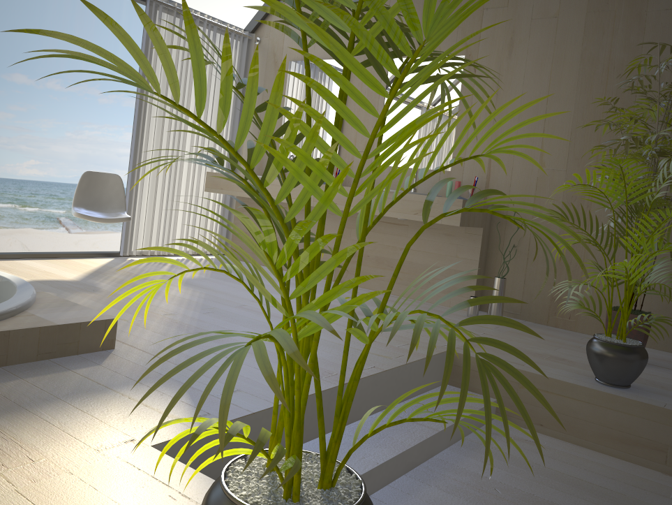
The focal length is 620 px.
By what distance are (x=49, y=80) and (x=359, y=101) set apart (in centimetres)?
1491

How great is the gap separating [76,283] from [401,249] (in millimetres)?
2290

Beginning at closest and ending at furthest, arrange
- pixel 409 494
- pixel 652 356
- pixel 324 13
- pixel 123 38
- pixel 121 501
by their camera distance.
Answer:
pixel 123 38 < pixel 324 13 < pixel 121 501 < pixel 409 494 < pixel 652 356

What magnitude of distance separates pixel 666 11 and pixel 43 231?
44.7 feet

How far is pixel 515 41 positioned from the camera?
169 inches

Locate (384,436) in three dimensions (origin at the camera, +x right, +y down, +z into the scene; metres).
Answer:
(0.18, 0.69, 2.38)

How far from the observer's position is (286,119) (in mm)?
5483

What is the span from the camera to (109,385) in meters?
2.08

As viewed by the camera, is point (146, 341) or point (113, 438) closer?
point (113, 438)

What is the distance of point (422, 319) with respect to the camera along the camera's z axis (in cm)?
83

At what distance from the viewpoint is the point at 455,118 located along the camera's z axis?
4.57m

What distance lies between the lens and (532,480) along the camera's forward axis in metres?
2.38

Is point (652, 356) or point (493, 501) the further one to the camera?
point (652, 356)

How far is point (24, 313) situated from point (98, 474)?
112 cm

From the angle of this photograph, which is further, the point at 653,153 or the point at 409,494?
the point at 653,153

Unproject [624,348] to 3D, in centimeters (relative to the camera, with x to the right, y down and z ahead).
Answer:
(126, 42, 276)

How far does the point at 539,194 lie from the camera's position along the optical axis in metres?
4.22

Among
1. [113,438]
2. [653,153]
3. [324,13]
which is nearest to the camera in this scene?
[324,13]

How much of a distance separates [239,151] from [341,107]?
5071 millimetres

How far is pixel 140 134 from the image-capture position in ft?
15.8

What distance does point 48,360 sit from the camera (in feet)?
7.36

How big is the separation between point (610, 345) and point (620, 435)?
376mm

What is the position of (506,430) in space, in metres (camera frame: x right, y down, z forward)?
(0.21, 0.22, 0.77)
